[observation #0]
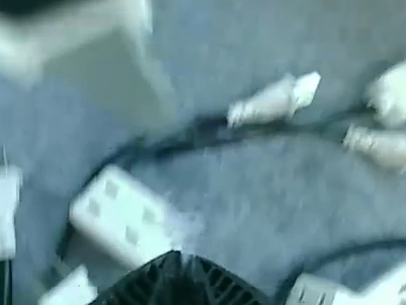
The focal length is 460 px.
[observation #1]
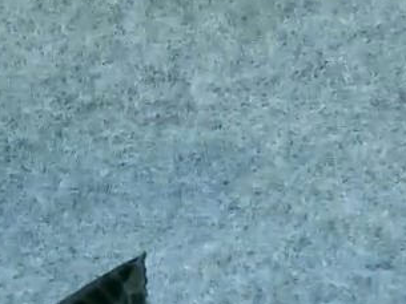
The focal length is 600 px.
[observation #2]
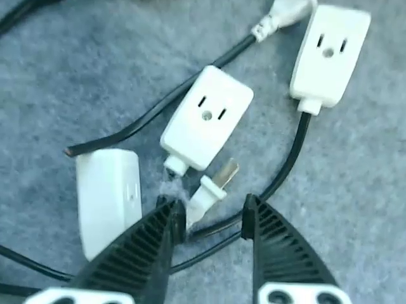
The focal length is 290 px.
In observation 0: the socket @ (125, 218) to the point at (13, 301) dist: 59 mm.
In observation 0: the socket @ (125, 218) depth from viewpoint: 203 mm.
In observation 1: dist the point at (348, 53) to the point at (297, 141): 31 mm.
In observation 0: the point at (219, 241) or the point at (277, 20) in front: The point at (219, 241).
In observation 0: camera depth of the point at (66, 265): 208 mm.
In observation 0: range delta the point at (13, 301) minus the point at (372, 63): -85 mm.
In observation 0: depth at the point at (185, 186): 232 mm.
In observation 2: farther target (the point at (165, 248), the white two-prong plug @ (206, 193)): The white two-prong plug @ (206, 193).
